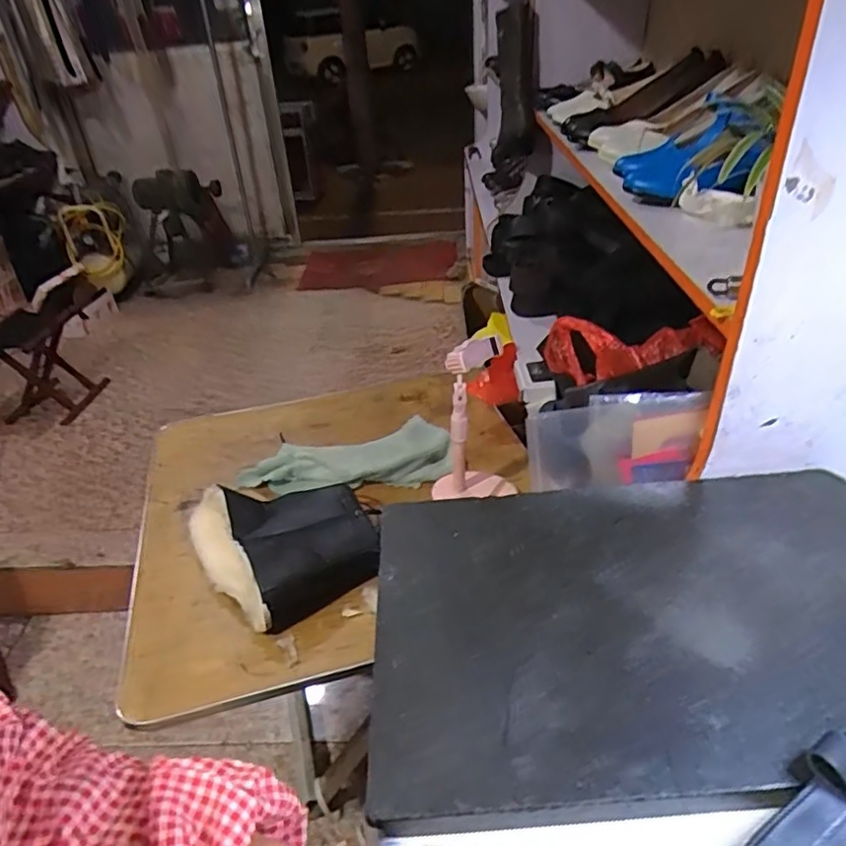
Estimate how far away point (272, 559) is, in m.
0.803
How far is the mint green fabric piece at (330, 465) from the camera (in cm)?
96.8
